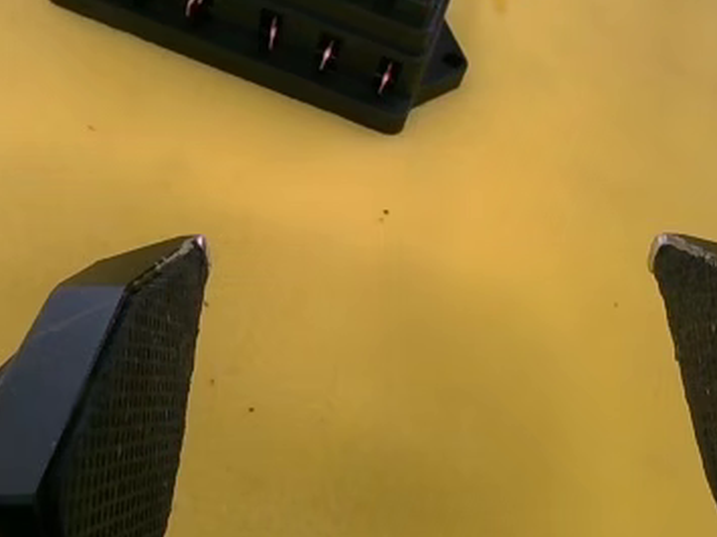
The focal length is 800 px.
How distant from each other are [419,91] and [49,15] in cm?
9.3

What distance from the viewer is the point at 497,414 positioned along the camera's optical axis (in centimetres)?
16.4

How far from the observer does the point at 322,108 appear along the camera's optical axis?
196mm

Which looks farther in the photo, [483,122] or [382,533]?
[483,122]

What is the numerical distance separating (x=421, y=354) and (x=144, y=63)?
9.6 cm

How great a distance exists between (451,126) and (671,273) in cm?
11.1

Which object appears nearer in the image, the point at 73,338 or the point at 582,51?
the point at 73,338

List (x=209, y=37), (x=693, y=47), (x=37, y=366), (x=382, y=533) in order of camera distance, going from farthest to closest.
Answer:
(x=693, y=47) > (x=209, y=37) > (x=382, y=533) > (x=37, y=366)

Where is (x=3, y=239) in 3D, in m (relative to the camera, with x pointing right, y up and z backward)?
(-0.071, 0.006, -0.158)

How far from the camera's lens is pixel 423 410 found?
16.1 cm

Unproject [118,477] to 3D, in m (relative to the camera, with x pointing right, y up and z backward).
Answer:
(-0.021, -0.018, -0.072)

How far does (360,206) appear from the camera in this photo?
18.6 cm

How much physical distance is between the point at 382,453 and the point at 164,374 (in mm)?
76

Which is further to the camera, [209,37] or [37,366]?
[209,37]

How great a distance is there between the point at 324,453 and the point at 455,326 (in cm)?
4.2

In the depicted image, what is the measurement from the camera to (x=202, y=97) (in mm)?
189

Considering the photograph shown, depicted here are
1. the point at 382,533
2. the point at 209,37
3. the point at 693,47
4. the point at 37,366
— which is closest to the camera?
the point at 37,366

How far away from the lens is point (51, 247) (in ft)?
0.53

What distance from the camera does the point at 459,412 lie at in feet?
0.53

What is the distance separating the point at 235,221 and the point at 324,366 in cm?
3.9

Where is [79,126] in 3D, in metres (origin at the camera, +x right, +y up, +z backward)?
(-0.063, 0.032, -0.174)

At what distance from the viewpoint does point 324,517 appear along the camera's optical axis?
0.15 meters

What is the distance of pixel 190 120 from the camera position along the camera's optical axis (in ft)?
0.61
